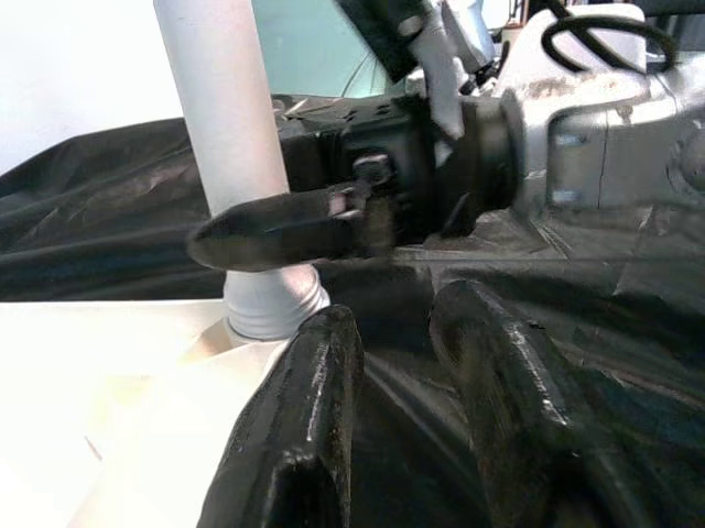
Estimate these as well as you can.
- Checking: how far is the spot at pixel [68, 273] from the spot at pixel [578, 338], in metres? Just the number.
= 0.349
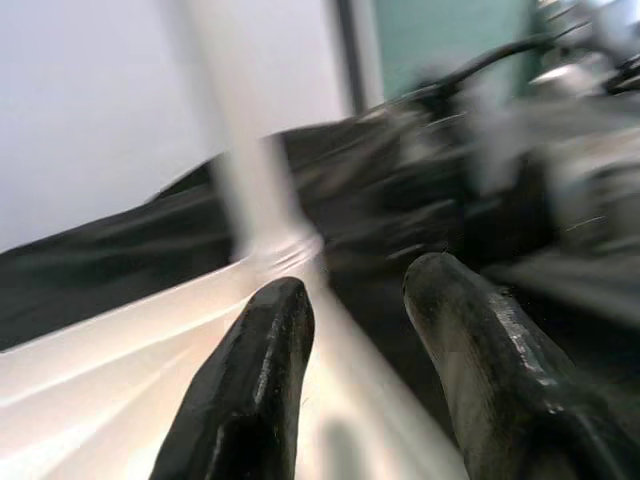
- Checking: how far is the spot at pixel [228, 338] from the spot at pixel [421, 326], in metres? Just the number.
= 0.045
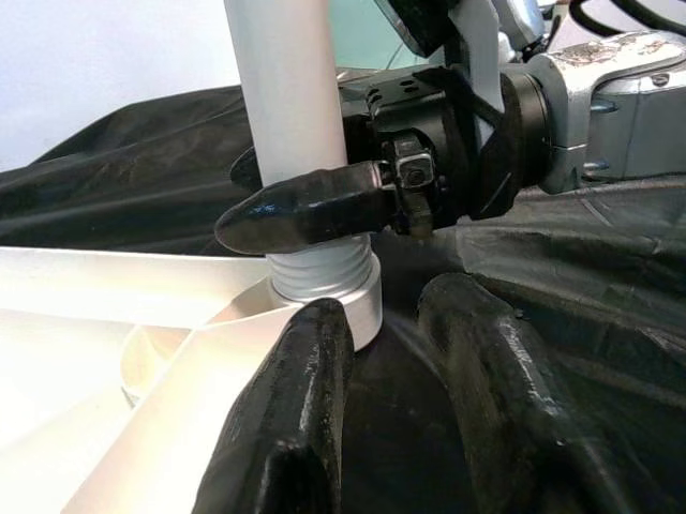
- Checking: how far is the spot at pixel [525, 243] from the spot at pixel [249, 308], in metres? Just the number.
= 0.177
